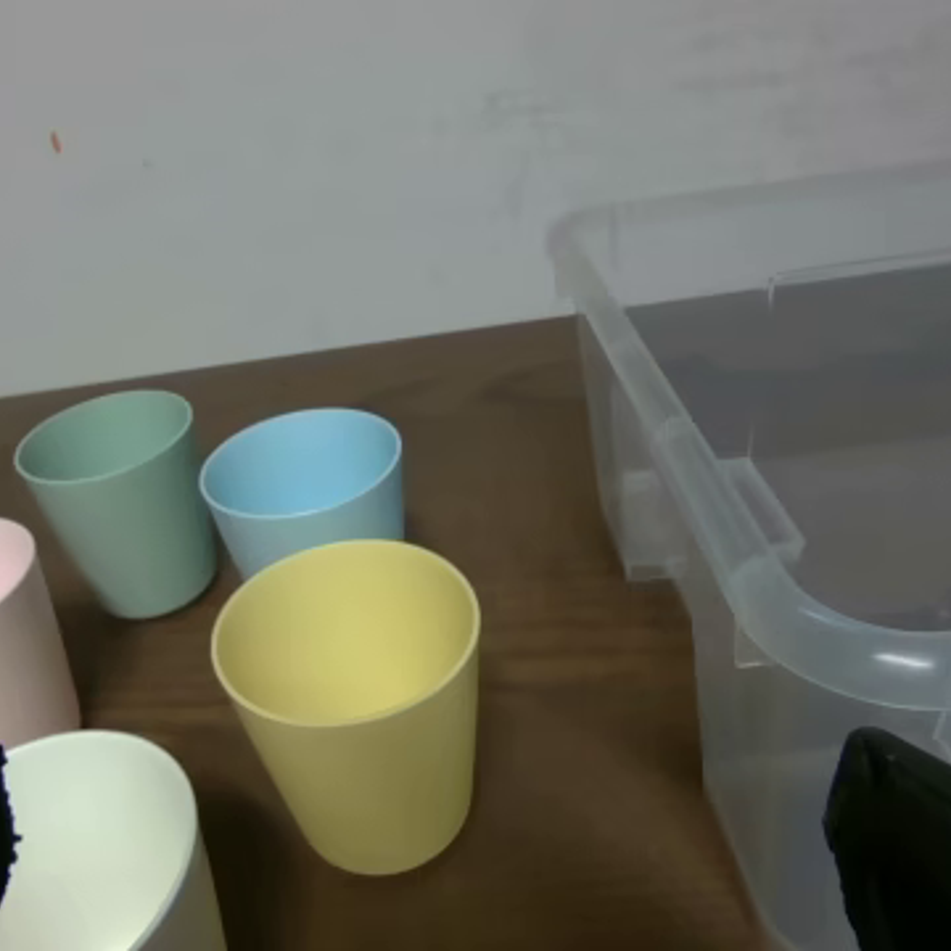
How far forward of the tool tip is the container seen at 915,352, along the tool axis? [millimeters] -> About 310 mm
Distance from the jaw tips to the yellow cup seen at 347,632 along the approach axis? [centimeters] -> About 16.2 cm
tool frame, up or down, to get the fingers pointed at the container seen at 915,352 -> Down
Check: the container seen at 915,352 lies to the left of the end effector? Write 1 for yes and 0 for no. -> 0
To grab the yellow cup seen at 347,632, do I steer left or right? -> Left
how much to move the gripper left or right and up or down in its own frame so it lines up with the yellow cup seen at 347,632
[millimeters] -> 18 mm left and 99 mm down
